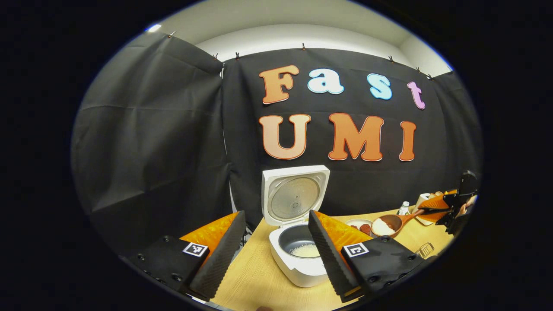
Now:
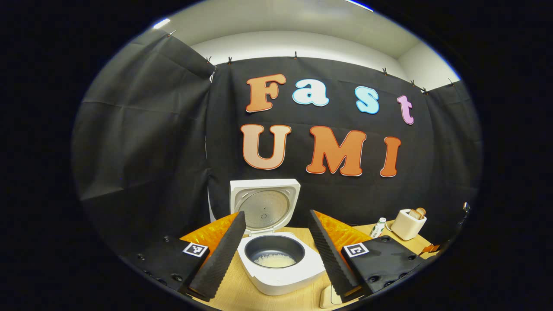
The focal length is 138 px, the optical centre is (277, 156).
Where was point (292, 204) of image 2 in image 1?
[322, 190]
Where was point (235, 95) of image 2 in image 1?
[248, 88]
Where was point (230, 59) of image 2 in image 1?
[237, 55]
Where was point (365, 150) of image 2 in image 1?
[384, 135]
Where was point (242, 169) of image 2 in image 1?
[263, 161]
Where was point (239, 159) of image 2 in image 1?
[259, 151]
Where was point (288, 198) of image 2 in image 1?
[318, 185]
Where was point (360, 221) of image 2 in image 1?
[383, 207]
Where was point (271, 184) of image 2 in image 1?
[302, 171]
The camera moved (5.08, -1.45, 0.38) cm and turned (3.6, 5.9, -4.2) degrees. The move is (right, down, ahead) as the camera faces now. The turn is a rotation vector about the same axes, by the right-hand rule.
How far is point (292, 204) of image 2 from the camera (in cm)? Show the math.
Same point in image 1: (322, 190)
Lens distortion: too large to triangulate
Depth: about 46.6 cm
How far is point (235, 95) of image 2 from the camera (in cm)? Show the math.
Same point in image 1: (248, 88)
Lens distortion: too large to triangulate
Depth: about 90.1 cm
